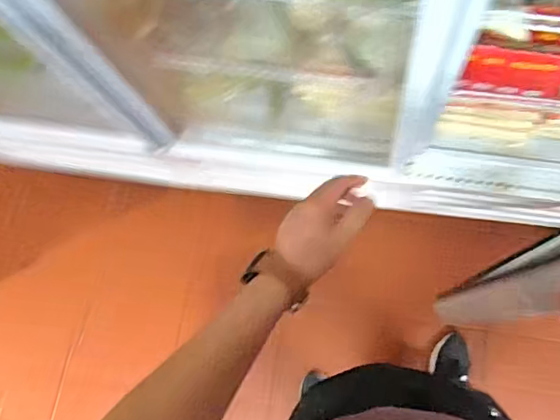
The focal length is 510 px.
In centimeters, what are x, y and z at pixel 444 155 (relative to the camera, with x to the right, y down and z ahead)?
(41.1, -13.6, 121.6)

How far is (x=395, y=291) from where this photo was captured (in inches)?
58.08

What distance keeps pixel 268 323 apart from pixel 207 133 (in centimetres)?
81.0

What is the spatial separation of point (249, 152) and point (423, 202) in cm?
48.8

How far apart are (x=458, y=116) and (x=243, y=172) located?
1.796 ft

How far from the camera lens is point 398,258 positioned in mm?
1466

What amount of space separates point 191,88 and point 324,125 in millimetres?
312

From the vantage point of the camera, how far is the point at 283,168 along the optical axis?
130.7 cm

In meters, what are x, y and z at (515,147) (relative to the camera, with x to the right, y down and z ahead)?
(0.563, -0.149, 1.137)

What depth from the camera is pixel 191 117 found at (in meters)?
1.230

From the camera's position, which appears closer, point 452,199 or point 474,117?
point 474,117

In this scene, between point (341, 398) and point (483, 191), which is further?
point (483, 191)

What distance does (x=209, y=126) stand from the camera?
124.7 cm

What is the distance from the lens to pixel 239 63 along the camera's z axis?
40.95 inches

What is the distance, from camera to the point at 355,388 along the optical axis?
58.0 centimetres

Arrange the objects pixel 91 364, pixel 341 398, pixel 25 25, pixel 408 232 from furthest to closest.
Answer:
1. pixel 91 364
2. pixel 408 232
3. pixel 25 25
4. pixel 341 398

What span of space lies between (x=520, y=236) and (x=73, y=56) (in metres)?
1.114

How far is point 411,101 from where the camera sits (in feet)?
2.642

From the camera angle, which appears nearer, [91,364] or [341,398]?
[341,398]

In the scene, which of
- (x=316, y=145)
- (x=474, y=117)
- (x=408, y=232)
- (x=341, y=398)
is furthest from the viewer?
(x=408, y=232)

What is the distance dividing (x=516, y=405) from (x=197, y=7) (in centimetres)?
123.0

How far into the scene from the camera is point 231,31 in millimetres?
996

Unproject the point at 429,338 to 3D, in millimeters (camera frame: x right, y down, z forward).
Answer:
(433, 369, 1425)
